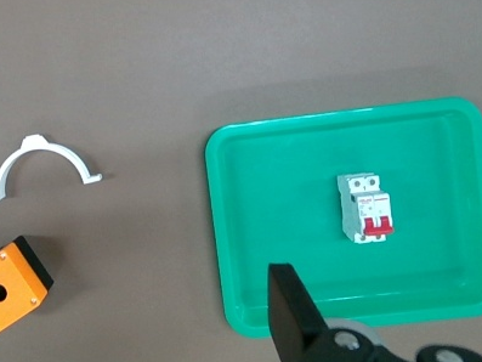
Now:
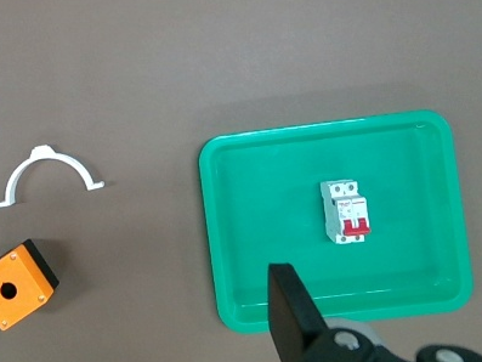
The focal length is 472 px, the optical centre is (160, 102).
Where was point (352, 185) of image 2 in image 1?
[373, 179]
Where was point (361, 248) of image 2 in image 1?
[381, 247]
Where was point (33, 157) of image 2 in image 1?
[24, 147]
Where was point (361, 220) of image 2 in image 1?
[383, 218]
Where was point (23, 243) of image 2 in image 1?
[14, 241]
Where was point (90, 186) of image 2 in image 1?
[86, 179]
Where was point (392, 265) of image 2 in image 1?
[415, 265]
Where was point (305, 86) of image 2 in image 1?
[322, 71]
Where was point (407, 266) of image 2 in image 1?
[430, 266]
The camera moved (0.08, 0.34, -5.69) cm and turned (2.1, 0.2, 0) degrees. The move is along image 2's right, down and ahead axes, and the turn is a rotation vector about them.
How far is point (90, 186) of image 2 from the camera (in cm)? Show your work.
Match in image 1: (86, 179)
Lens distortion: small
Without the rotation = (86, 179) rotated by (-2.1, -0.2, 0) degrees = (84, 197)
Shift in y = 197 - 186 = 11 px
Pixels from centre = 197 - 102 = 95 px
Depth = (focal length * move down - pixels from centre * move ahead) / shift = (472 * 0.34 - 95 * (-5.69)) / 11 = (160.48 - (-540.55)) / 11 = 701.03 / 11 = 63.7 cm
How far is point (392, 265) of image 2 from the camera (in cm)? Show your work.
Match in image 1: (415, 265)
Lens distortion: small
Without the rotation = (415, 265) rotated by (-2.1, -0.2, 0) degrees = (416, 284)
Shift in x = 416 - 392 = 24 px
Pixels from centre = 416 - 160 = 256 px
Depth = (focal length * move right - pixels from centre * move ahead) / shift = (472 * 0.08 - 256 * (-5.69)) / 24 = (37.76 - (-1456.64)) / 24 = 1494.4 / 24 = 62.3 cm
